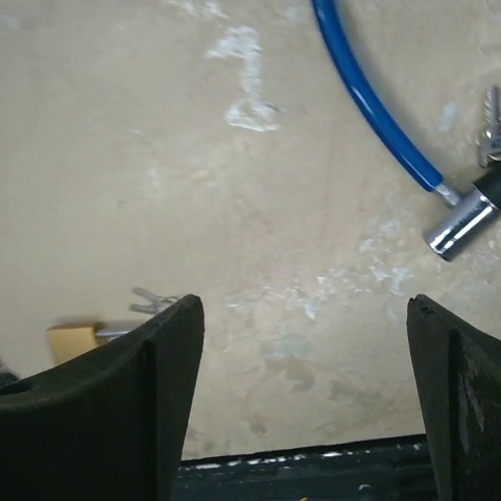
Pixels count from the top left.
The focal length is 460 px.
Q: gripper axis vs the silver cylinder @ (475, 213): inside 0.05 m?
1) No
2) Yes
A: 1)
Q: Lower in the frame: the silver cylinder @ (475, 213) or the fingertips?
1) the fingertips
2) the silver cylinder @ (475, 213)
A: 1)
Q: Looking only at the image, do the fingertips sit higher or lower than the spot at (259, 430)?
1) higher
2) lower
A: 1)
